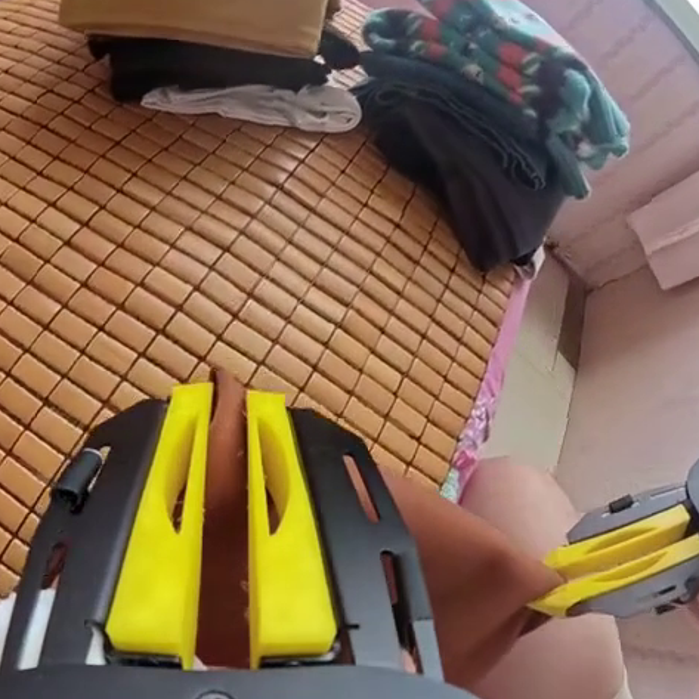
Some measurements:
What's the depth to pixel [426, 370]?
Roughly 32.3 centimeters from the viewpoint.

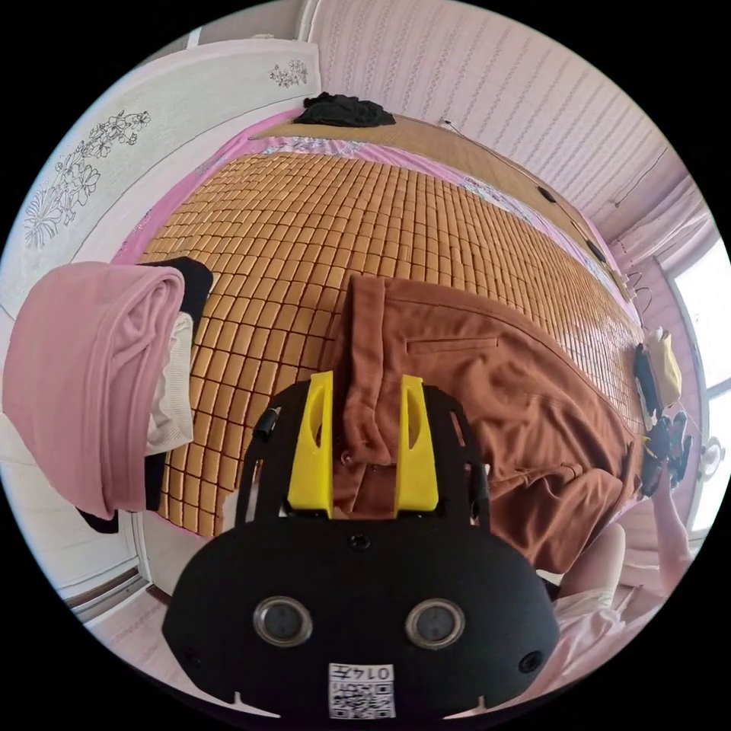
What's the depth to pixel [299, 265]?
Roughly 26.2 centimeters from the viewpoint.

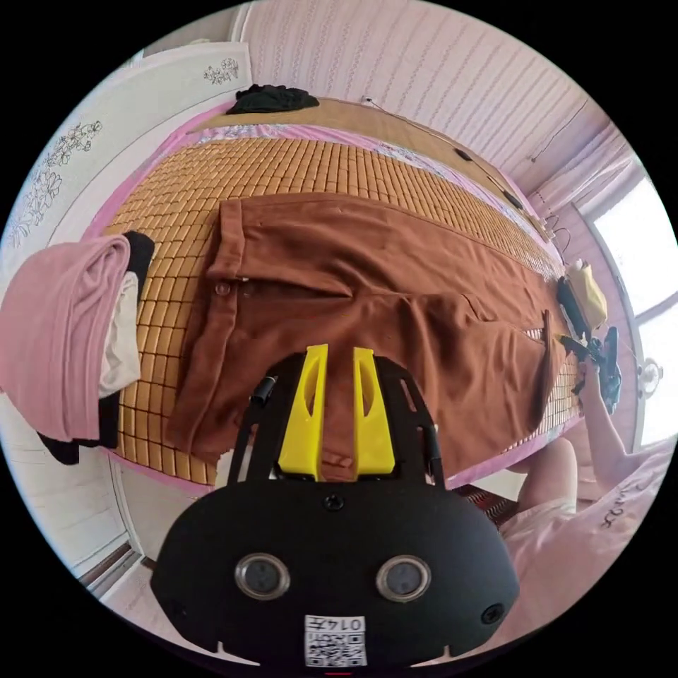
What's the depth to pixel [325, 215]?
Roughly 27.7 centimeters from the viewpoint.

